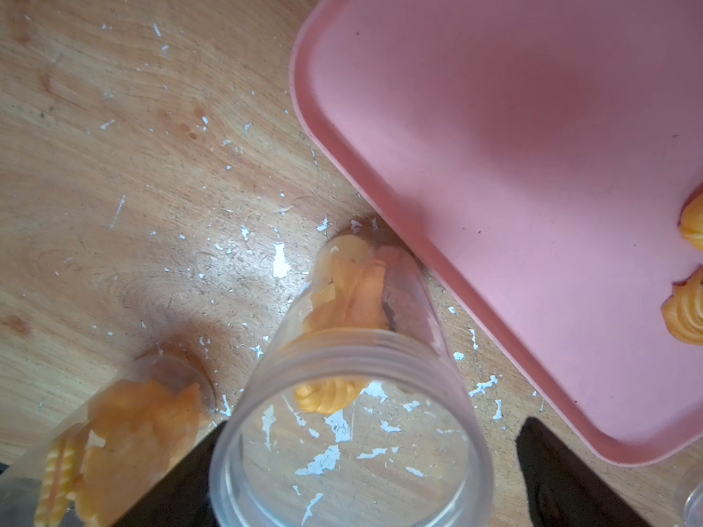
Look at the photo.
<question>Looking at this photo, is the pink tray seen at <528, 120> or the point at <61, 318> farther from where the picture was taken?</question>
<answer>the point at <61, 318></answer>
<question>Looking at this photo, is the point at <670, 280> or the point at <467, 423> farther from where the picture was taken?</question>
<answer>the point at <670, 280></answer>
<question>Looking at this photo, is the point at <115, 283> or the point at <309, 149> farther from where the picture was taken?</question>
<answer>the point at <115, 283></answer>
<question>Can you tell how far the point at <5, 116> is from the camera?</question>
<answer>18.4cm</answer>
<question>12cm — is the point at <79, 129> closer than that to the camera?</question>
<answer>no</answer>
